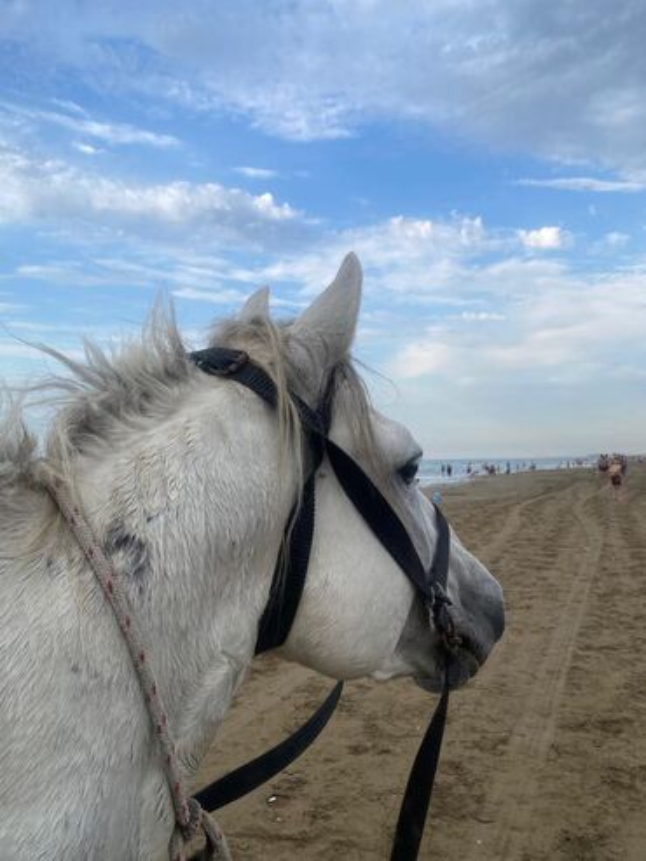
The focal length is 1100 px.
Guess the length of the metal buckle located at column 444, row 617.
Lengthwise, the metal buckle located at column 444, row 617 comes in at around 0.09 m.
What's the z-distance of the metal buckle located at column 444, row 617 from the camera?
The estimated depth of the metal buckle located at column 444, row 617 from the camera is 1.48 m.
